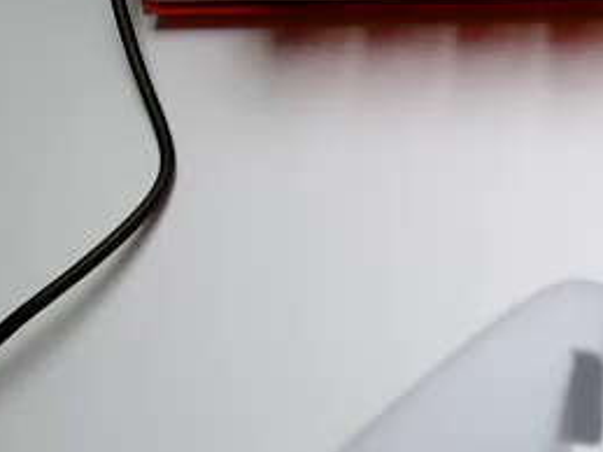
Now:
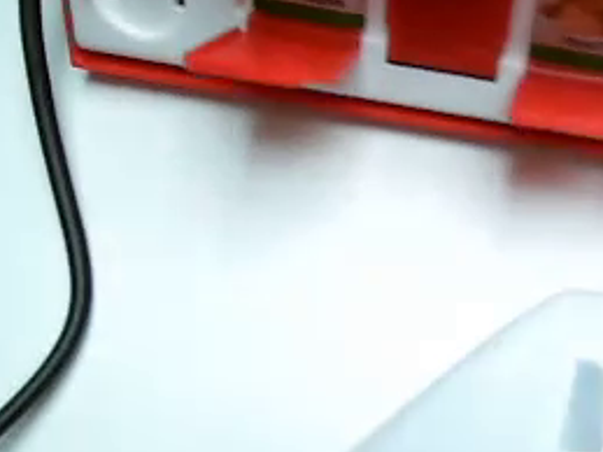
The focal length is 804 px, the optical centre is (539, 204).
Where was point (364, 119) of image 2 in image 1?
[350, 15]
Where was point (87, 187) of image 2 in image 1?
[163, 96]
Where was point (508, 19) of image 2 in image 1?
out of view
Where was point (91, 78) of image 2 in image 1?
[160, 22]
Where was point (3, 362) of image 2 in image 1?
[118, 212]
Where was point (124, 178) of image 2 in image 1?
[188, 87]
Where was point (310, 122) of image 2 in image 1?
[314, 24]
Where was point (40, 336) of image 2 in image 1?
[142, 192]
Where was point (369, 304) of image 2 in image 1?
[367, 137]
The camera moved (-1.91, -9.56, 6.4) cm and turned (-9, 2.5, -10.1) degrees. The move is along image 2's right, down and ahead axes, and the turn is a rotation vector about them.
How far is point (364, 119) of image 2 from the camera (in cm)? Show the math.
Same point in image 1: (350, 15)
Lens distortion: small
Corrected for the turn = (350, 15) rotated by (9, -2.5, 10.1) degrees = (351, -163)
Shift in y = -163 − 119 = -282 px
Pixels from centre = -163 − 204 = -367 px
Depth = (focal length × move down − pixels from centre × move ahead) / shift = (804 × (-9.56) − (-367) × 6.4) / (-282) = (-7686.24 − (-2348.8)) / (-282) = -5337.44 / (-282) = 18.9 cm
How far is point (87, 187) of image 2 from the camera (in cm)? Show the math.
Same point in image 1: (163, 96)
Lens distortion: small
Corrected for the turn = (163, 96) rotated by (9, -2.5, 10.1) degrees = (141, -113)
Shift in y = -113 − 187 = -300 px
Pixels from centre = -113 − 204 = -317 px
Depth = (focal length × move down − pixels from centre × move ahead) / shift = (804 × (-9.56) − (-317) × 6.4) / (-300) = (-7686.24 − (-2028.8)) / (-300) = -5657.44 / (-300) = 18.9 cm
